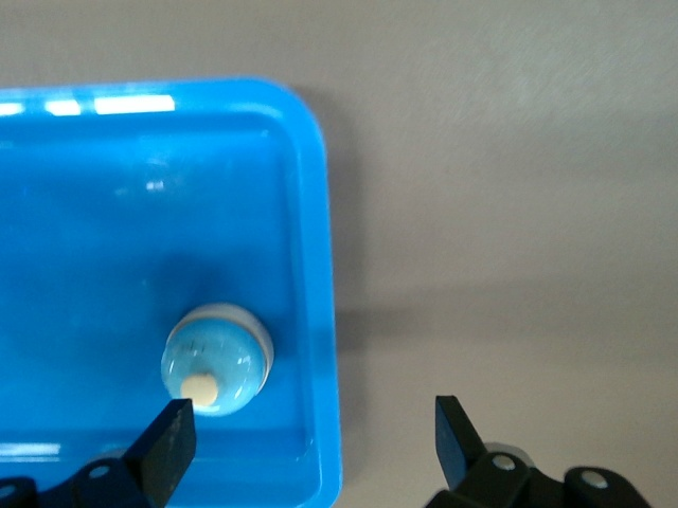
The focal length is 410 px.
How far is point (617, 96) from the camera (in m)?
0.21
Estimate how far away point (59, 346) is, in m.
0.26
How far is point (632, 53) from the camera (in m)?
0.20
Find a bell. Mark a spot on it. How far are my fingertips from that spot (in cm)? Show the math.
Where the fingertips would meet: at (314, 404), depth ≈ 16.4 cm
Bell: at (215, 360), depth ≈ 22.1 cm
Forward = object depth - fingertip depth = 22.1 - 16.4 = 5.7 cm
Right of the fingertips ≈ -5.7 cm
Down from the fingertips ≈ -0.3 cm
Distance = √(forward² + right² + down²) = √(5.7² + (-5.7)² + (-0.3)²) = 8.1 cm
